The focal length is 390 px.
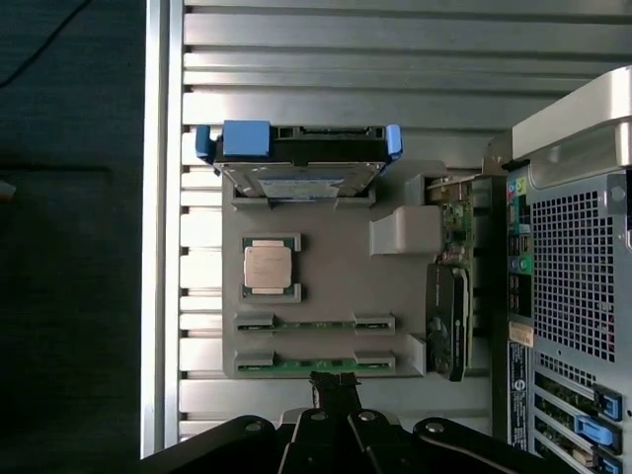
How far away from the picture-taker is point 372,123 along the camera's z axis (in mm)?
387

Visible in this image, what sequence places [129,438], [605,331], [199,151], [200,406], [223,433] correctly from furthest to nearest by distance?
[129,438]
[200,406]
[605,331]
[199,151]
[223,433]

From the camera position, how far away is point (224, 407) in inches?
14.71

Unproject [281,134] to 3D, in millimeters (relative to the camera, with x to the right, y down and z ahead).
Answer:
(-19, -62, 226)

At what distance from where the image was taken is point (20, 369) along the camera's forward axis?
1206 millimetres

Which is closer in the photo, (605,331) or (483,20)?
(605,331)

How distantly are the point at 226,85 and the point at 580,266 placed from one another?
1.127 ft

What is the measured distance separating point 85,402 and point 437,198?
130.9 cm

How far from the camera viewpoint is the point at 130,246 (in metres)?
1.22

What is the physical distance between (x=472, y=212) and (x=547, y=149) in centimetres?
7.4

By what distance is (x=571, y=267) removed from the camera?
0.28m

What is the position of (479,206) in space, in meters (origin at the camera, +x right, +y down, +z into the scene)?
(0.163, -0.035, 0.385)

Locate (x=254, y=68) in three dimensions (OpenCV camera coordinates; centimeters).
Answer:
(-6.1, -17.3, 38.6)

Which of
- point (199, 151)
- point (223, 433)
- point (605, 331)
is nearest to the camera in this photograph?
point (223, 433)

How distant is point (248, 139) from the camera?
0.22 meters

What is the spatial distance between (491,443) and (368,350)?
28.2 centimetres

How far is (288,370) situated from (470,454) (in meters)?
0.27

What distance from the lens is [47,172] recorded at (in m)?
1.24

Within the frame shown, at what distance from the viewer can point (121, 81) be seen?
4.109 ft

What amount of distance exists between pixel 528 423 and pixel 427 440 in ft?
1.12

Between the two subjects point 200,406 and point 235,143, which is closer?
point 235,143

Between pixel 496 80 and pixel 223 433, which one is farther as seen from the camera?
pixel 496 80

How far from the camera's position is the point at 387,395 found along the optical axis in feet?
1.23
